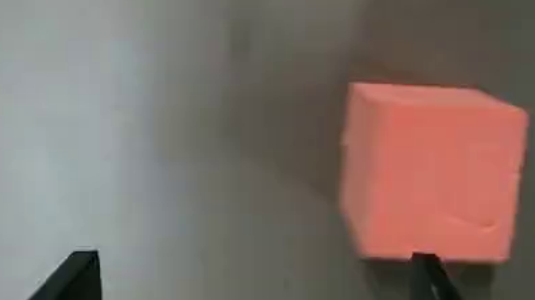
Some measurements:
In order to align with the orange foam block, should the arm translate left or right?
right
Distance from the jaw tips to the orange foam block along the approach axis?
4.7 centimetres
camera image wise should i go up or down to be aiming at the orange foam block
up
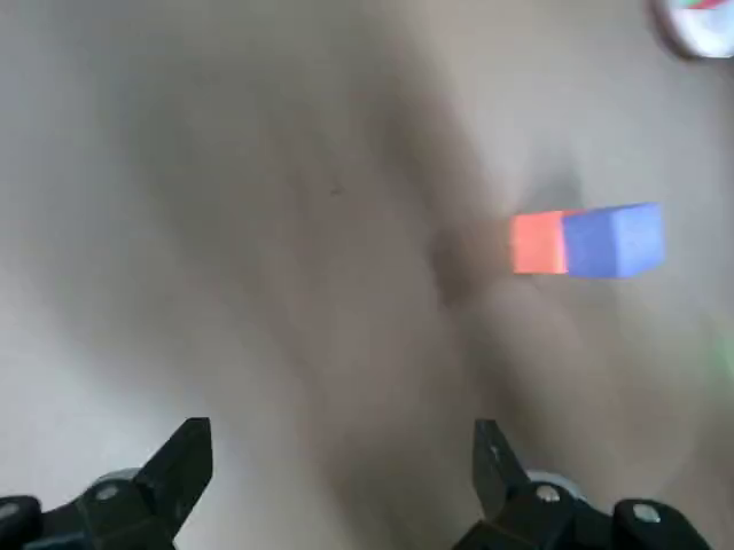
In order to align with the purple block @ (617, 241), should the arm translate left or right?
right
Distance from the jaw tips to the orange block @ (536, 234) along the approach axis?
31.6 centimetres
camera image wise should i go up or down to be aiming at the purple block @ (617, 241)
up
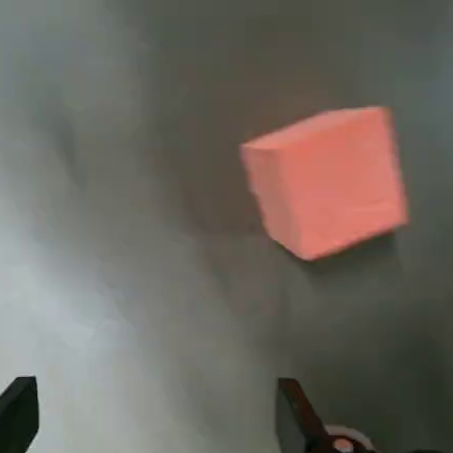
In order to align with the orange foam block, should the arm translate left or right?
right
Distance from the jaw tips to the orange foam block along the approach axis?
6.1 centimetres
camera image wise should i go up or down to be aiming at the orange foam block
up
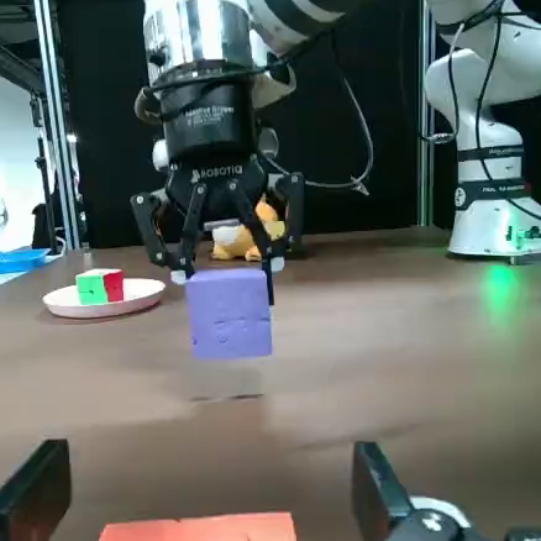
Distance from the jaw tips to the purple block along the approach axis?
17.5 centimetres
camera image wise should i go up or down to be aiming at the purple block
up
